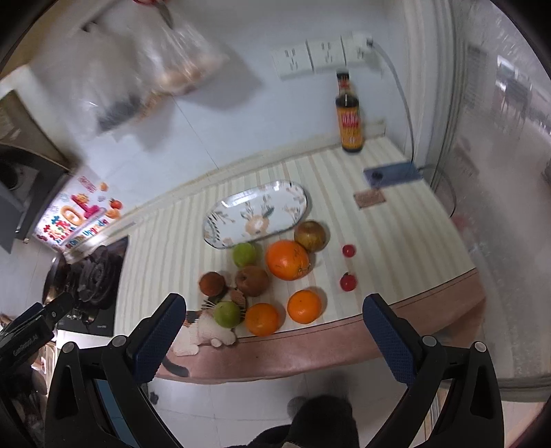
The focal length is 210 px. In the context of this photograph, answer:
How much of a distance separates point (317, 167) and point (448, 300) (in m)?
0.48

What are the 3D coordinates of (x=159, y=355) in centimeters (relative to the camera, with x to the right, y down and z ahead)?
(-5.3, 5.5, 7.6)

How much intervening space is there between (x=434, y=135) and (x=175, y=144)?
0.74 m

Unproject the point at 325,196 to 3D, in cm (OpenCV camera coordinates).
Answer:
(12.7, -9.3, 51.4)

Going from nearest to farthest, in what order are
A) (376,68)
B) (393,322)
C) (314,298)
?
(393,322)
(314,298)
(376,68)

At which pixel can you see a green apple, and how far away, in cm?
(245,254), 44.1 cm

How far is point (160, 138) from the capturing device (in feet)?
1.65

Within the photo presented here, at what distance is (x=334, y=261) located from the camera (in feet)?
1.38

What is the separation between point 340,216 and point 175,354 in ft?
1.65

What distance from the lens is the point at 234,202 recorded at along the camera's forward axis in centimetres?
57.6

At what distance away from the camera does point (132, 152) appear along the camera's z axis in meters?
0.51

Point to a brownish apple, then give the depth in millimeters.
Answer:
(310, 235), 417 millimeters

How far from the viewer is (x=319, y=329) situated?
14.16 inches

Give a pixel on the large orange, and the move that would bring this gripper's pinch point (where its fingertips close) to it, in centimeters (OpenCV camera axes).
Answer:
[287,260], offset (2.4, 1.1, 25.8)

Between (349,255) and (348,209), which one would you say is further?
(348,209)

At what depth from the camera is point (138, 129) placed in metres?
0.46

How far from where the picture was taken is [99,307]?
0.56 meters

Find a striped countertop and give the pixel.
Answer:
[193,221]

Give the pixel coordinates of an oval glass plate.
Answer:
(220, 214)

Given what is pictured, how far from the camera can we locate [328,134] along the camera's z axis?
58.0 cm

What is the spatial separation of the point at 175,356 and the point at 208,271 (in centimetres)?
23.1

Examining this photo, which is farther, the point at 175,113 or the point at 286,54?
the point at 175,113

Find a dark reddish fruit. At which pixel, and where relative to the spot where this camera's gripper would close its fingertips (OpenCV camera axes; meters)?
[211,283], offset (-0.133, 0.066, 0.301)
